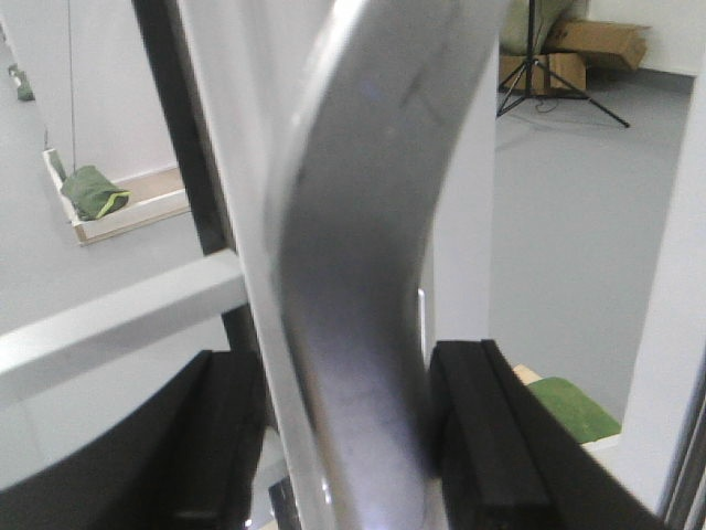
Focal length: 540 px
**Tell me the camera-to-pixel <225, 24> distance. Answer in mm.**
180

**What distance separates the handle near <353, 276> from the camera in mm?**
83

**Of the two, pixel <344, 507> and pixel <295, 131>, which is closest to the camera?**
pixel <295, 131>

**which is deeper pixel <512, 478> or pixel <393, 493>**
pixel <393, 493>

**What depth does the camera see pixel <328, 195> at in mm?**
77

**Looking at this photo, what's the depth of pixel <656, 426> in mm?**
439

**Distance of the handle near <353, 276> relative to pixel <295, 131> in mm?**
23

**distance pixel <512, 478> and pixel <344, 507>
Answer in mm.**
41

